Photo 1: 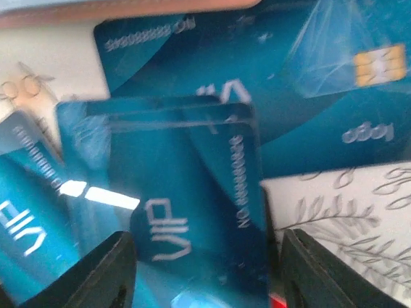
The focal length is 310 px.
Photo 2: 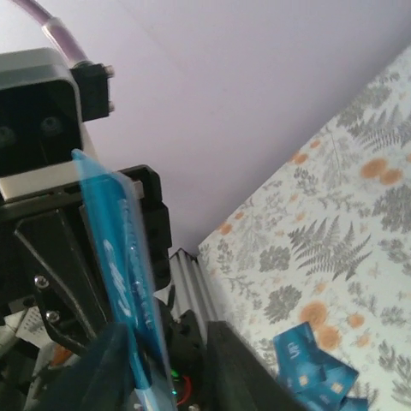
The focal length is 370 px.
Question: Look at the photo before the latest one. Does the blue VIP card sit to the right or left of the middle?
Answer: Right.

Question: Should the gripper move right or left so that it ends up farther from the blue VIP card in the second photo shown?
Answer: Left.

